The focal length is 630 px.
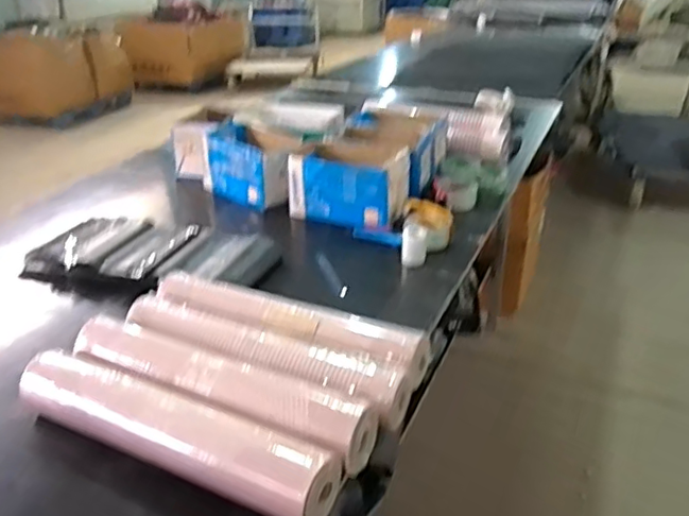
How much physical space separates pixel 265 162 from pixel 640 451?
1.675 m

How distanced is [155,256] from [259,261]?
226mm

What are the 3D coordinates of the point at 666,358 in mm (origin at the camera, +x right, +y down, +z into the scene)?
(1301, 405, 2528)

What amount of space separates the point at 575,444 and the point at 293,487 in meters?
1.890

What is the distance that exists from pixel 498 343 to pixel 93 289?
1.900 m

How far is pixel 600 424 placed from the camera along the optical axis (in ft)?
7.796

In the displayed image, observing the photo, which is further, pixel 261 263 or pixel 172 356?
pixel 261 263

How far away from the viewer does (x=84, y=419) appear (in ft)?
2.959

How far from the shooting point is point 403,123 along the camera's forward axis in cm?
192.2

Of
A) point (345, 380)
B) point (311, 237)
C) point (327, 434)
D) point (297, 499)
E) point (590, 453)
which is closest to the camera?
point (297, 499)

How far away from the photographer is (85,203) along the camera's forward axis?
2219 mm

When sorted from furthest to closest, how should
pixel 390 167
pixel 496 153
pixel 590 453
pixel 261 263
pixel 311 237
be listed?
1. pixel 590 453
2. pixel 496 153
3. pixel 311 237
4. pixel 390 167
5. pixel 261 263

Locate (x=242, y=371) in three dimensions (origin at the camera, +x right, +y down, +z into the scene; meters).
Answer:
(-0.151, 0.167, 0.933)

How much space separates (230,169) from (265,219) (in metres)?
0.184

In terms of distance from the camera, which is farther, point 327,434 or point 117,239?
point 117,239

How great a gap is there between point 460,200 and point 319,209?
373 mm

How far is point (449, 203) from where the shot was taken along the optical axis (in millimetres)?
1645

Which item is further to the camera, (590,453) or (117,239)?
(590,453)

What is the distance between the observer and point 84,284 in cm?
137.4

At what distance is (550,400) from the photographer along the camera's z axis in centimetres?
253.1

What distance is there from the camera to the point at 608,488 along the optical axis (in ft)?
6.386

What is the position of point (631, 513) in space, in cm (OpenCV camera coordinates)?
(95.6, 85.1, 209.6)

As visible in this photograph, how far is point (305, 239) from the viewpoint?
171.5 centimetres
